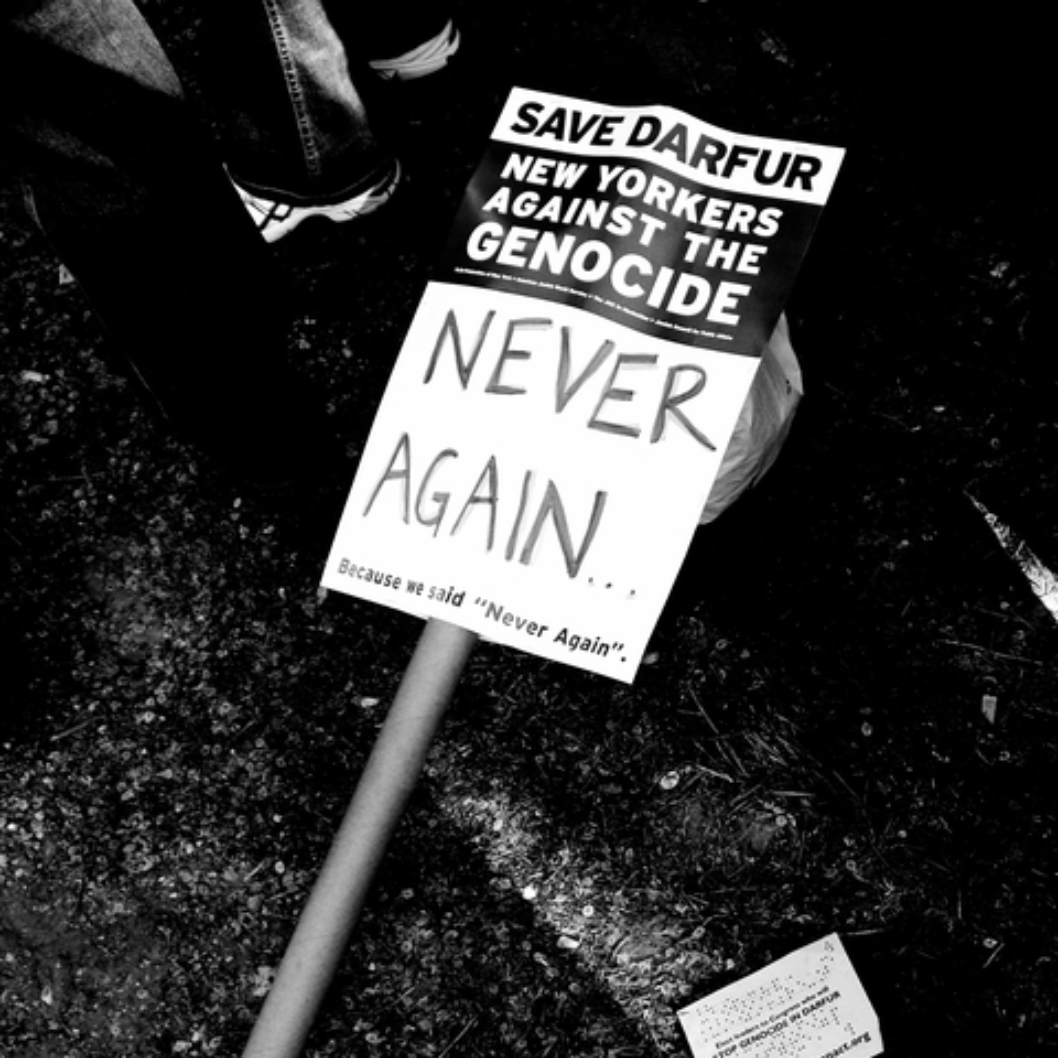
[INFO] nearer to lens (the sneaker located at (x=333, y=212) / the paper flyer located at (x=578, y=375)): The paper flyer.
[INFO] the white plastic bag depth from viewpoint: 1.39 m.
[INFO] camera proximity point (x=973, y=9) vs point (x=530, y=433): Point (x=530, y=433).
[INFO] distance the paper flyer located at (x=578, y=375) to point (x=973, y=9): 0.64 m.
